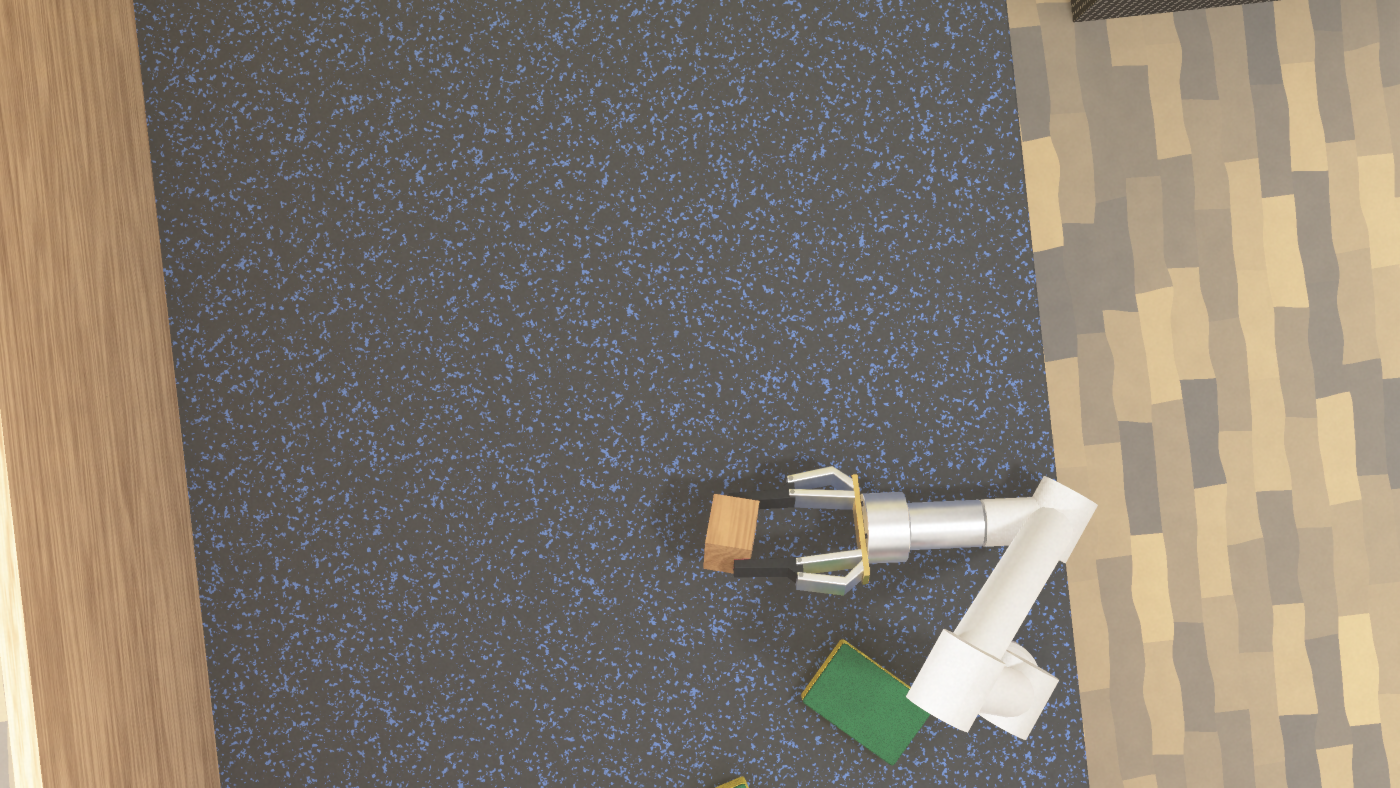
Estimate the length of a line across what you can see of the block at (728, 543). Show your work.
Physical size ≈ 7.2 cm
Edge pixels: (724, 571), (736, 497)
Size in the image = √((736 - 724)² + (571 - 497)²) = 75 px
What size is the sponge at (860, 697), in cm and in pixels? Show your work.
Physical size ≈ 11.4 cm
Edge pixels: (820, 669), (914, 736)
Size in the image = √((914 - 820)² + (736 - 669)²) = 115 px
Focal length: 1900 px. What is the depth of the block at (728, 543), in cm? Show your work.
Distance = focal length × physical size / size in the image = 1900 × 7.2 / 75 = 182.4 cm
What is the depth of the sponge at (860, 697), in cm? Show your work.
Distance = focal length × physical size / size in the image = 1900 × 11.4 / 115 = 188.3 cm
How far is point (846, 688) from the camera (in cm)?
185.3
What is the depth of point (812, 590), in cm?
178.2
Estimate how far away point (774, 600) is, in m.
1.885
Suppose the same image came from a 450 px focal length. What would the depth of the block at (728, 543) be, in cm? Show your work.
Distance = focal length × physical size / size in the image = 450 × 7.2 / 75 = 43.2 cm
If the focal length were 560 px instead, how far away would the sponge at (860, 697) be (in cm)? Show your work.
Distance = focal length × physical size / size in the image = 560 × 11.4 / 115 = 55.5 cm
